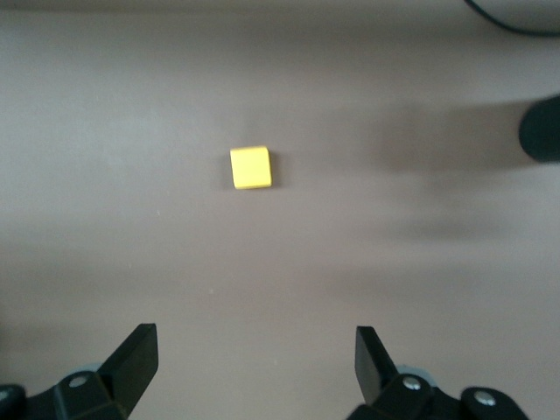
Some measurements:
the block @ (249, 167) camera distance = 45.1 centimeters.
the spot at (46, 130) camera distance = 50.4 centimeters.
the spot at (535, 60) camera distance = 47.3 centimeters.
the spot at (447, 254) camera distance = 50.8 centimeters.
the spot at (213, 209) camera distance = 51.1 centimeters.
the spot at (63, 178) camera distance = 51.2 centimeters.
